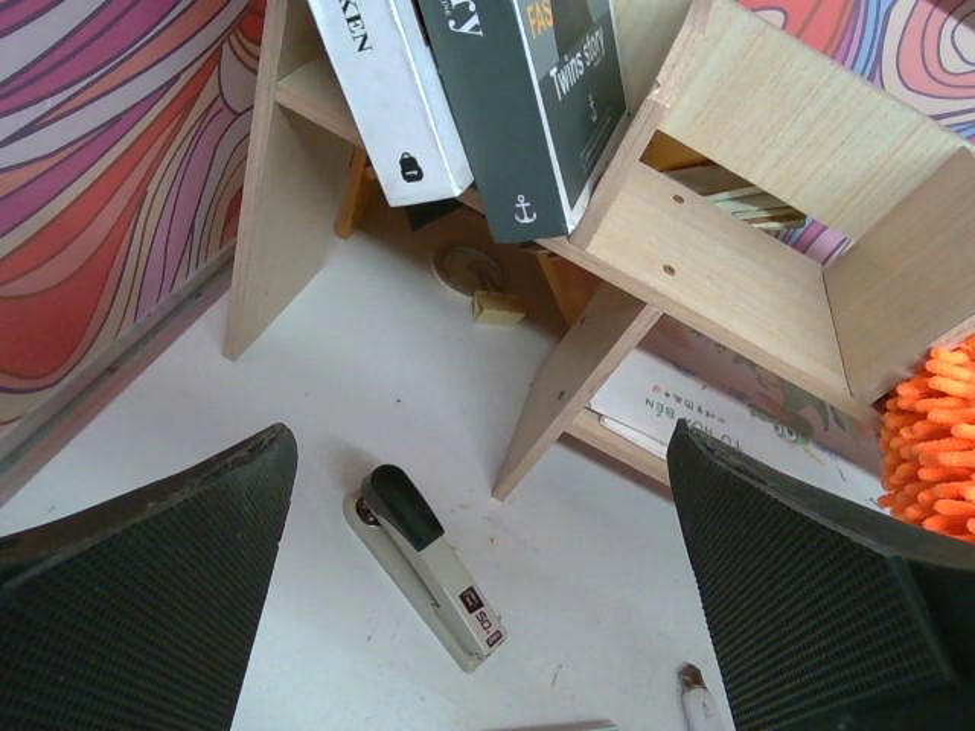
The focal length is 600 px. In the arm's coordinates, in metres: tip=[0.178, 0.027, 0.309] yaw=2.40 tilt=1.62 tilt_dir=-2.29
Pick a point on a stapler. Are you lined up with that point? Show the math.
Stapler: pixel (387, 513)
Going straight down, the gripper lands at: (293, 714)
Error right in the image ≈ 0.032 m
Error up in the image ≈ 0.113 m
Image right, in the arm's axes = (cos(yaw), sin(yaw)) = (cos(2.40), sin(2.40)) = (-0.737, 0.675)
Image up, in the arm's axes = (-sin(yaw), cos(yaw)) = (-0.675, -0.737)
Move = error right · image right + error up · image up = 0.032 · (-0.737, 0.675) + 0.113 · (-0.675, -0.737) = (-0.100, -0.062) m
Target = tip + move = (0.178, 0.027) + (-0.100, -0.062) = (0.078, -0.035) m
Distance to move = √((-0.100)² + (-0.062)²) = 0.118 m
Lined up (within 0.02 m)? 0.118 ≥ 0.02, so no
